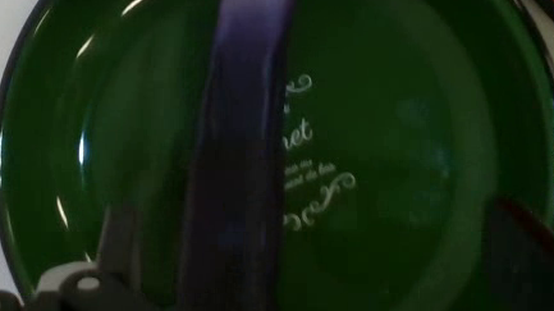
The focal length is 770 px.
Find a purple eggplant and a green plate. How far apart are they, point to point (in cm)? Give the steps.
Purple eggplant: pixel (233, 210), depth ≈ 28.8 cm
Green plate: pixel (426, 110), depth ≈ 31.3 cm
Offset in the image plane ≈ 8.8 cm
Depth offset = 31.3 − 28.8 = 2.5 cm
Total distance = √(offset in the image plane² + depth offset²) = √(8.8² + 2.5²) = 9.1 cm
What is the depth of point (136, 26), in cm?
34.5
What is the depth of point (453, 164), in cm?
30.7
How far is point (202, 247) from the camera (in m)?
0.288
